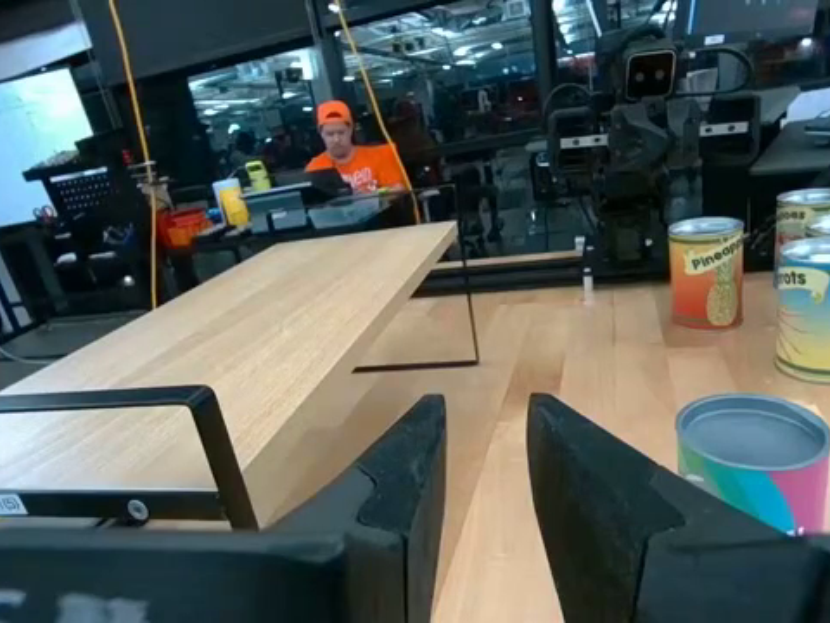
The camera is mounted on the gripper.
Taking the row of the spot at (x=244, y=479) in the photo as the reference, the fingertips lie above it.
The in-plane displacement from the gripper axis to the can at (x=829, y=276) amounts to 11.0 in right and 2.1 in down.
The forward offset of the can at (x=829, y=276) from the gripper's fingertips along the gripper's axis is 11.6 in.
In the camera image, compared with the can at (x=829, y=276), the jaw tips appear lower.
